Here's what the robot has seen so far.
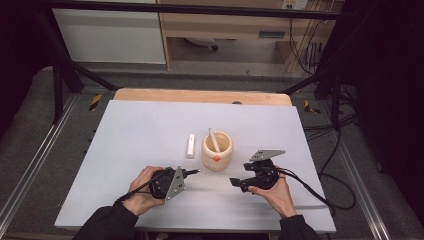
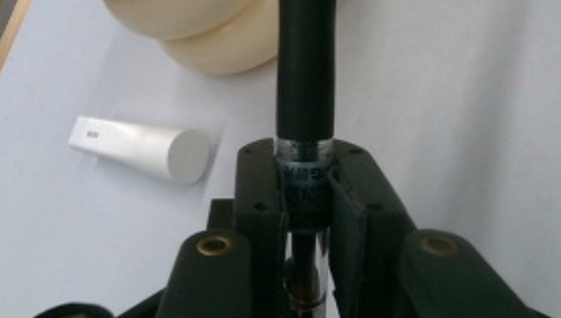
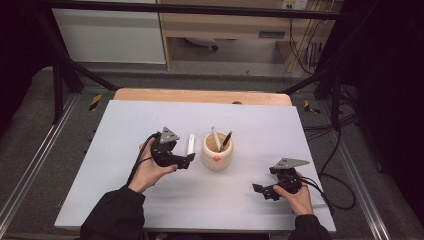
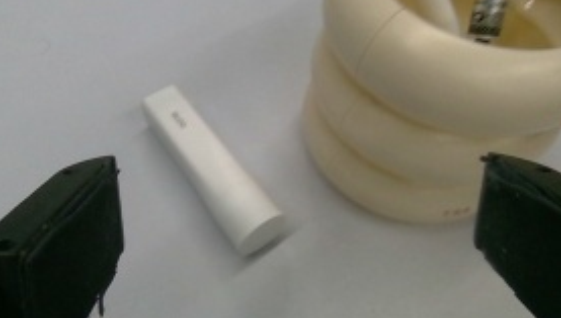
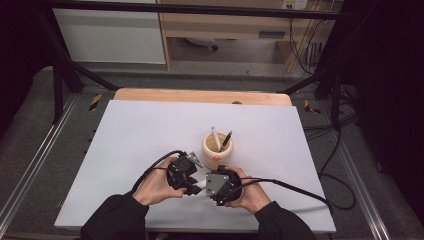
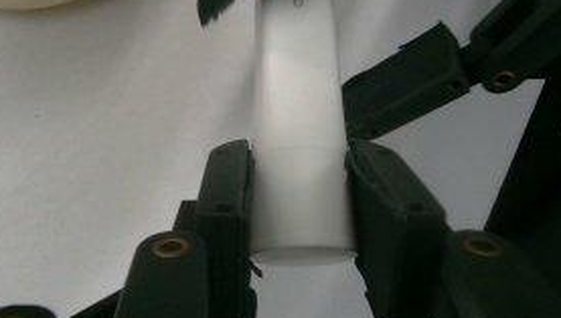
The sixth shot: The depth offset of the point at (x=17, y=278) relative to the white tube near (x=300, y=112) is 7 cm.
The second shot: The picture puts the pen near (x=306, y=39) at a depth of 8 cm.
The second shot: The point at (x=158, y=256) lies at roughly 20 cm from the camera.
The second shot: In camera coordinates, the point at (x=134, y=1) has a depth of 16 cm.
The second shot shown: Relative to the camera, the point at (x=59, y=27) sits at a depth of 33 cm.
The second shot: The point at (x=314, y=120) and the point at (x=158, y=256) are 14 cm apart.
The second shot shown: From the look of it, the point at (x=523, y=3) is 15 cm from the camera.
